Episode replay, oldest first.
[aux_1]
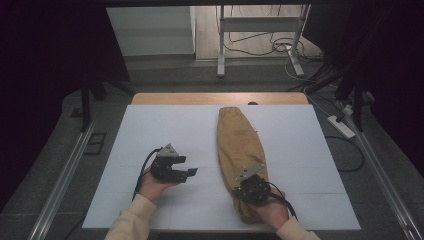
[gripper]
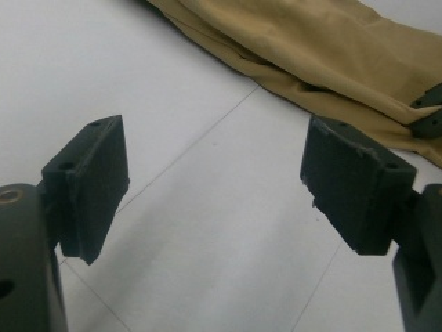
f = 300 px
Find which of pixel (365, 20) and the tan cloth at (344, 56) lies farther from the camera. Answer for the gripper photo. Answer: pixel (365, 20)
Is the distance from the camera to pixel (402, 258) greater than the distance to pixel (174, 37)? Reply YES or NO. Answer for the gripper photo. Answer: NO
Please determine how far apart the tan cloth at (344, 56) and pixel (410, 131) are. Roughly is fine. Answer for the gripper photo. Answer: about 7 cm
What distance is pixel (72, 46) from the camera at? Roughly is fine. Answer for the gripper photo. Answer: about 18 cm
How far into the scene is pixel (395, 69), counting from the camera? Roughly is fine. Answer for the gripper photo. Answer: about 22 cm
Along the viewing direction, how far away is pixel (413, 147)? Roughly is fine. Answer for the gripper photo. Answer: about 20 cm
